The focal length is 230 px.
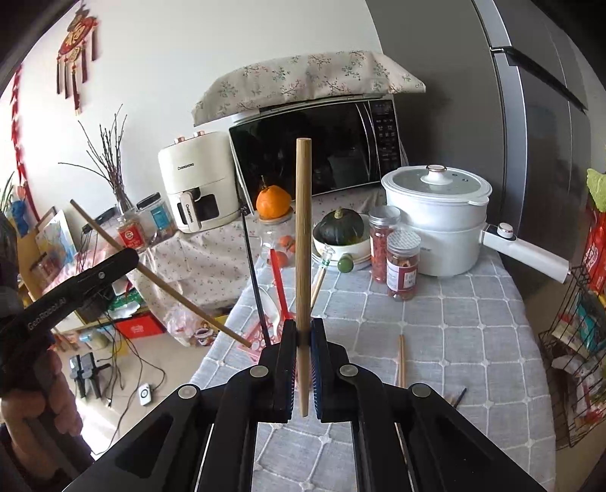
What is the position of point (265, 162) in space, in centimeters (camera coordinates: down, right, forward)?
(-26.2, -9.9, 54.5)

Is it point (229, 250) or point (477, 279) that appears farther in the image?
point (229, 250)

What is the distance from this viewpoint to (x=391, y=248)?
13.93 inches

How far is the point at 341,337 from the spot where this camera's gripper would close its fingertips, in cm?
26.2

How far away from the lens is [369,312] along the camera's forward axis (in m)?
0.400

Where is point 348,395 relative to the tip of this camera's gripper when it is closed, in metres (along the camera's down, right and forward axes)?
(0.005, 0.013, -0.063)

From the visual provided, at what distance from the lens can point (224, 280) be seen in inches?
28.95

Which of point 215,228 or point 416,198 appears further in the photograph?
point 215,228

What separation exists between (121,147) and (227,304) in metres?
0.805

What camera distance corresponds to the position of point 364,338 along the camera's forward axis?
356mm

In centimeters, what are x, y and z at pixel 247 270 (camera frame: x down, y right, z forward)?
(1.3, -18.6, 74.0)

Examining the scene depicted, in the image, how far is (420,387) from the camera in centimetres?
6.2

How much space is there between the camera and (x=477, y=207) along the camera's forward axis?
30.9cm

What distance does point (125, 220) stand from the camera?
23.47 inches

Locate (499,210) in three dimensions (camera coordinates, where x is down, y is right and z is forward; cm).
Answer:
(-14.6, 50.8, 43.9)

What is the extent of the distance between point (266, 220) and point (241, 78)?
36.2cm

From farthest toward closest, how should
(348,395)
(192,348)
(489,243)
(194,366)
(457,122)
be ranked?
(192,348) → (194,366) → (457,122) → (489,243) → (348,395)

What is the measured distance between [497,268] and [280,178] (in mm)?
571

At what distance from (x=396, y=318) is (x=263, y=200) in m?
0.357

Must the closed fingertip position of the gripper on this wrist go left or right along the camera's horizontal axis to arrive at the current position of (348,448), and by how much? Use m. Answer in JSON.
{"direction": "right", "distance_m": 0.053}

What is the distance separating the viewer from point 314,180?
0.597 metres

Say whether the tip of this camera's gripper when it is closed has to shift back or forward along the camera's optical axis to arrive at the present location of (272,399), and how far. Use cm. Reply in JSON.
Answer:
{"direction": "back", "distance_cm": 6.7}

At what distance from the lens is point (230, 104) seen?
41.4 centimetres

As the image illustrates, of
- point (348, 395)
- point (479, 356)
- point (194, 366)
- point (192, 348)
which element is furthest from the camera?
point (192, 348)

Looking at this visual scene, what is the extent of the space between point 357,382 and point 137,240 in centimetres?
81.2

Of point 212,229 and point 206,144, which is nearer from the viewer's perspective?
point 206,144

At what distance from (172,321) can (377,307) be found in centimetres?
59.8
